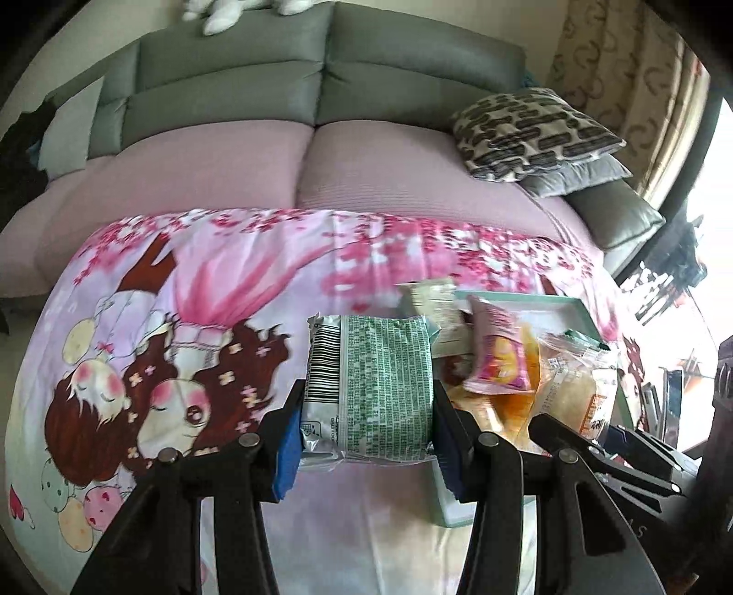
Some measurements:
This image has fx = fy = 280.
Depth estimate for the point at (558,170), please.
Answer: 488 millimetres
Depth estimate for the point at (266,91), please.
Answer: 650 millimetres
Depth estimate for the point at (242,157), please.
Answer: 517 millimetres
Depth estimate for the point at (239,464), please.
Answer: 63 millimetres
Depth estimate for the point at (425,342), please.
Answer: 109 millimetres
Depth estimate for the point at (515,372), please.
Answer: 209 millimetres
